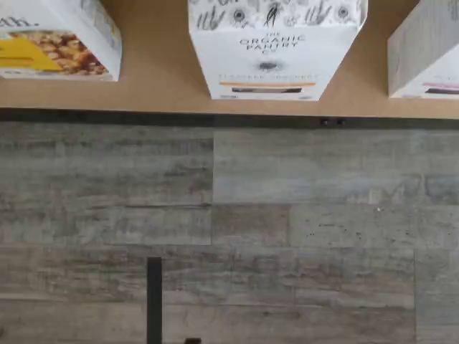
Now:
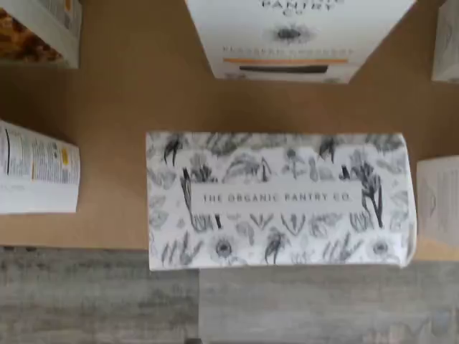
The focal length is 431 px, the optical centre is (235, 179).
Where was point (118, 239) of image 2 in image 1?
[151, 102]
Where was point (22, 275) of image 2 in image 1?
[68, 151]
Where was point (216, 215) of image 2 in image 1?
out of view
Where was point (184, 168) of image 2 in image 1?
out of view
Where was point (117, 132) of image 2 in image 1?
[150, 20]
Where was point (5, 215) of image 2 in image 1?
[62, 83]
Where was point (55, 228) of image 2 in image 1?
[101, 95]
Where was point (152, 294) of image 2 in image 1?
[174, 166]
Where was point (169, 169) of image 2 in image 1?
out of view
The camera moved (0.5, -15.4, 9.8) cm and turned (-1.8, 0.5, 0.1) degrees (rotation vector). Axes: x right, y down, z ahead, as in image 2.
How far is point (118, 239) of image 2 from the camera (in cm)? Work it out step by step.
Same point in image 1: (151, 102)
Lens distortion: small
With the camera's turn undone = (151, 102) rotated by (1.8, -0.5, -0.1) degrees = (146, 88)
Disparity in y = 88 - 239 = -151 px
Pixels from centre = 88 - 179 = -91 px
Depth = (focal length · move down - pixels from centre · move ahead) / disparity = (431 · (-15.4) - (-91) · 9.8) / (-151) = (-6637.4 - (-891.8)) / (-151) = -5745.6 / (-151) = 38.1 cm
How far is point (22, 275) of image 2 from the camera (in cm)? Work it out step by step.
Same point in image 1: (68, 151)
Lens distortion: small
With the camera's turn undone = (68, 151) rotated by (1.8, -0.5, -0.1) degrees = (63, 138)
Disparity in y = 138 - 275 = -137 px
Pixels from centre = 138 - 179 = -41 px
Depth = (focal length · move down - pixels from centre · move ahead) / disparity = (431 · (-15.4) - (-41) · 9.8) / (-137) = (-6637.4 - (-401.8)) / (-137) = -6235.6 / (-137) = 45.5 cm
